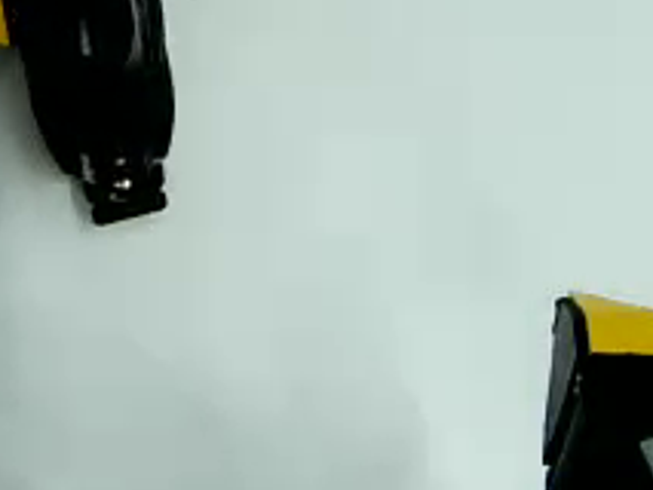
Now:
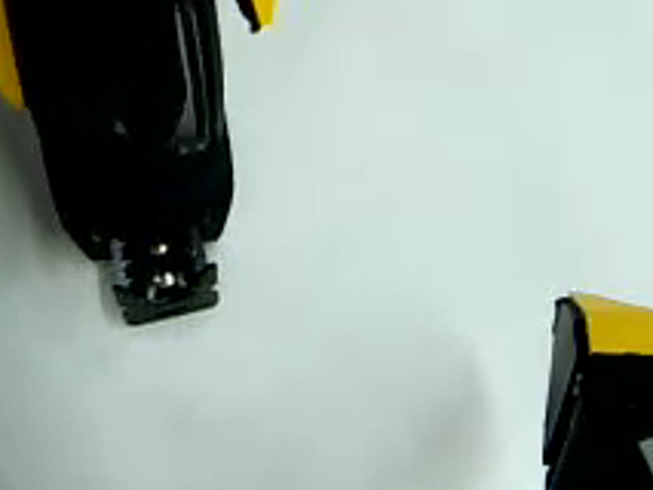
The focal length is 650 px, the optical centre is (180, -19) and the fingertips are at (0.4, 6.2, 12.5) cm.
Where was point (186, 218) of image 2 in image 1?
[140, 137]
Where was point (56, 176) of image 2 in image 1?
[36, 96]
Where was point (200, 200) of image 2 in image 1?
[150, 119]
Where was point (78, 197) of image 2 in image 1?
[53, 112]
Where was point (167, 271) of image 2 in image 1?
[124, 177]
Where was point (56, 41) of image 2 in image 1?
out of view
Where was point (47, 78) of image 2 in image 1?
[28, 18]
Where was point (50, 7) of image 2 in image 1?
out of view
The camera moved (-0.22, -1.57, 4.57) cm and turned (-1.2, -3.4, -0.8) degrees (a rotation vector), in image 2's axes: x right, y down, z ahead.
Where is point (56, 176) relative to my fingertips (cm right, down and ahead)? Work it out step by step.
Same point in image 1: (36, 96)
Lens distortion: small
Corrected for the turn = (36, 96) rotated by (1.2, 3.4, 0.8) degrees = (75, 79)
Shift in y = 79 - 176 = -97 px
Pixels from centre = 79 - (-19) = 98 px
Depth = (focal length * move down - pixels from centre * move ahead) / shift = (650 * (-1.57) - 98 * 4.57) / (-97) = (-1020.5 - 447.86) / (-97) = -1468.36 / (-97) = 15.1 cm
Right of the camera: about -3.0 cm
Down from the camera: about 4.8 cm
From the fingertips = (right, down, depth) - fingertips = (-3.0, 4.8, 15.1) - (0.4, 6.2, 12.5) = (-3.4, -1.4, 2.6) cm
Would the fingertips close on that exact spot? no
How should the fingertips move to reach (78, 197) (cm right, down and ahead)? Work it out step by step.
Same point in image 1: (53, 112)
Lens distortion: small
Corrected for the turn = (53, 112) rotated by (1.2, 3.4, 0.8) degrees = (91, 95)
Shift in y = 95 - 197 = -102 px
Pixels from centre = 95 - (-19) = 114 px
Depth = (focal length * move down - pixels from centre * move ahead) / shift = (650 * (-1.57) - 114 * 4.57) / (-102) = (-1020.5 - 520.98) / (-102) = -1541.48 / (-102) = 15.1 cm
Right of the camera: about -2.5 cm
Down from the camera: about 5.3 cm
From the fingertips = (right, down, depth) - fingertips = (-2.5, 5.3, 15.1) - (0.4, 6.2, 12.5) = (-2.9, -0.9, 2.6) cm
Would the fingertips close on that exact spot? no
